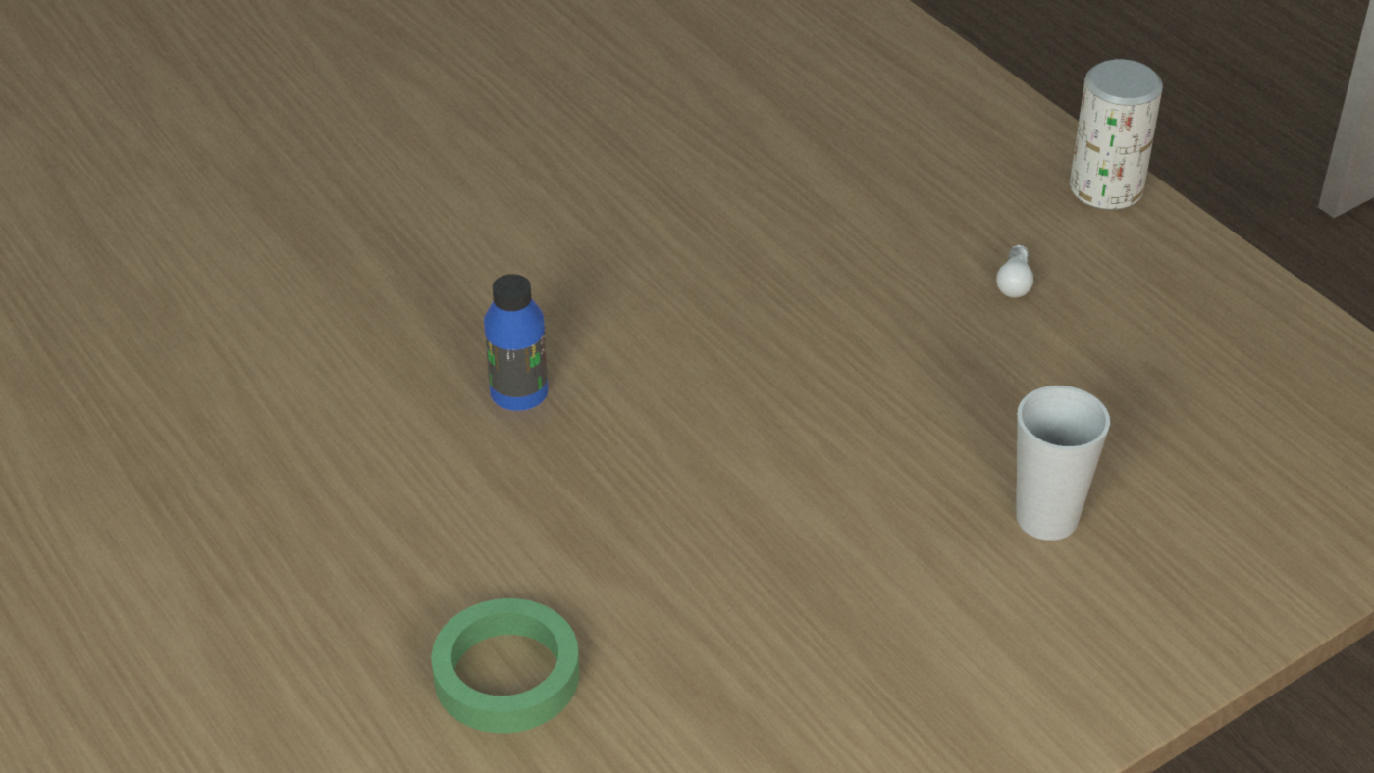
How far from the can seen at (1115, 133) is the cup seen at (1056, 458)? Report lengths in m.
In the real scene, the cup seen at (1056, 458) and the can seen at (1115, 133) are separated by 0.42 metres, point to point.
Guess how far the cup seen at (1056, 458) is from the lens. Report lengths in m.
The estimated depth of the cup seen at (1056, 458) from the camera is 1.59 metres.
Range to the can seen at (1115, 133)? Report lengths in m.
The camera is separated from the can seen at (1115, 133) by 1.89 metres.
From the camera, how far is the bottle seen at (515, 345)? Report lengths in m.
Along the camera's viewing axis, the bottle seen at (515, 345) is 1.72 metres out.
Depth check: which is nearer the camera, the spot at (1097, 421) or the spot at (1075, 98)?
The nearer to the camera, of the spot at (1097, 421) and the spot at (1075, 98), is the spot at (1097, 421).
Find the depth of the spot at (1072, 525). Report lengths in m.
The spot at (1072, 525) sits 1.65 metres from the camera.
